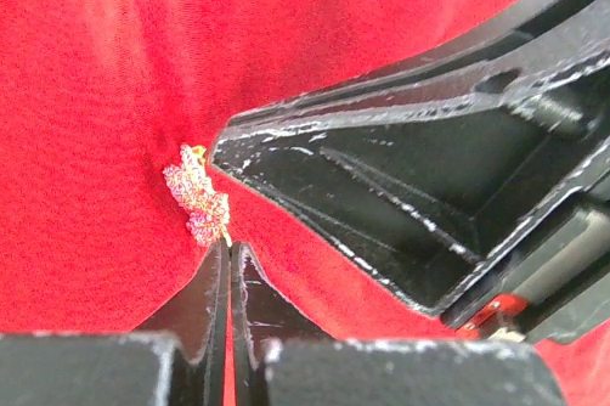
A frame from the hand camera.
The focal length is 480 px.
Q1. Sweeping sideways from the photo's centre, which direction gets you to the red cloth @ [38, 48] before you hit the edge, right or left?
A1. left

Q2. If this photo were mirrored left to right, would the part of the red cloth @ [38, 48] end up on the left half?
A2. no

Q3. If the glittery pink-gold brooch @ [191, 187] were dragged vertically to the bottom of the photo, would the bottom-left quarter contain it?
A3. yes

